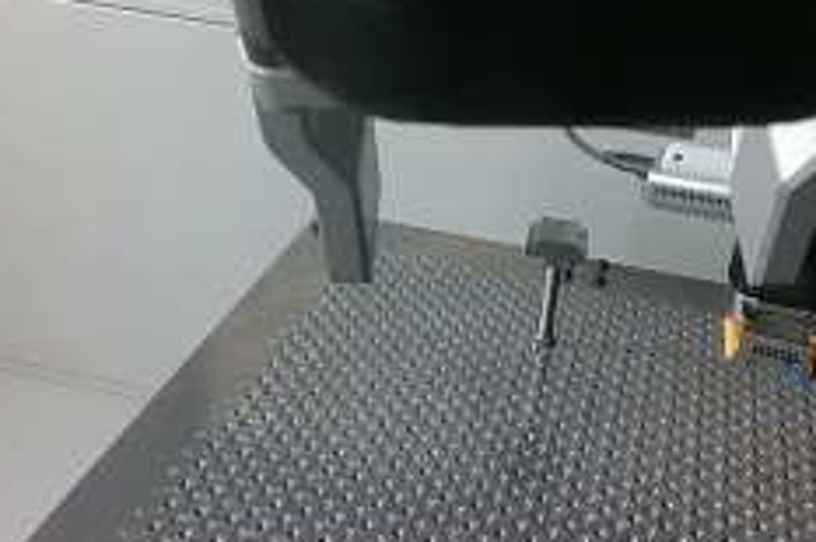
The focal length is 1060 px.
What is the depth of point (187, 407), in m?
0.745
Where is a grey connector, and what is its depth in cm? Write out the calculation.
Location: (688, 183)
Edge pixels: (686, 211), (699, 145)
Size in pixels = sqrt((699 - 686)**2 + (211 - 145)**2) = 67 px
Physical size ~ 3.6 cm
Depth = focal length * physical size / size in pixels = 1060 * 3.6 / 67 = 57.0 cm
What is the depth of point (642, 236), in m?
1.490
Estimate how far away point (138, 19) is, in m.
1.516
